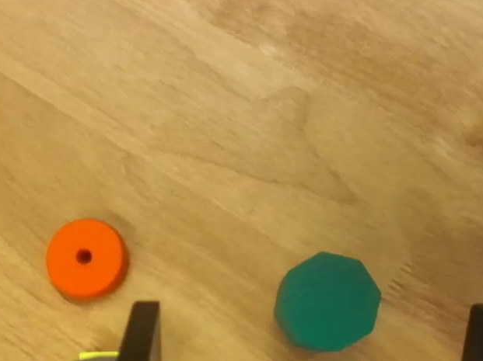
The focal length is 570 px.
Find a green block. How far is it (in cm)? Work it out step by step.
Location: (329, 303)
Endpoints: (301, 262), (352, 344)
Apparent size = sqrt((352 - 301)**2 + (344 - 262)**2) = 97 px
Actual size ~ 3.7 cm
Distance from the camera = focal length * actual size / apparent size = 570 * 3.7 / 97 = 21.7 cm
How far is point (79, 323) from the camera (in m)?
0.266
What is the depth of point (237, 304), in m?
0.263
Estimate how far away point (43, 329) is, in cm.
26.7
